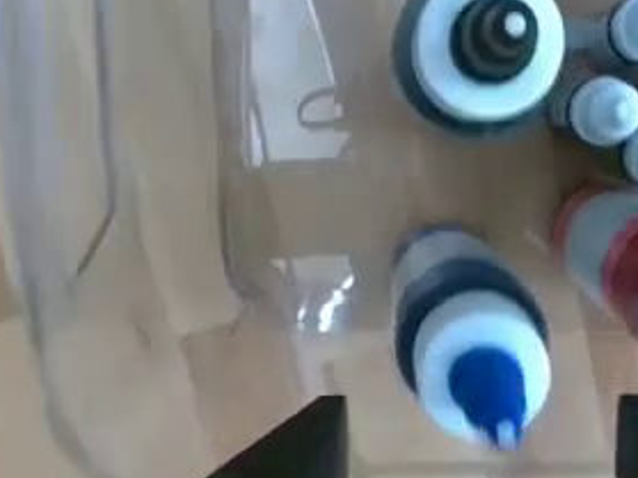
(1) Checking: how far is the point at column 511, row 92 from my camera right now? Tell me briefly.
Solution: Its depth is about 13.5 centimeters.
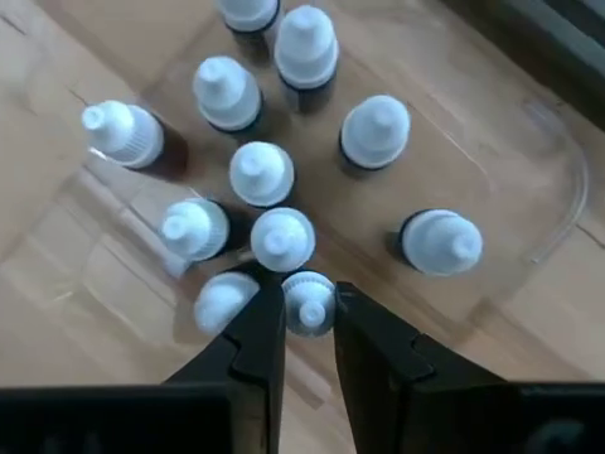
(2) Checking: how far is the point at column 257, row 73 from my camera right now? Tell me briefly.
Solution: Its depth is about 14.8 centimeters.
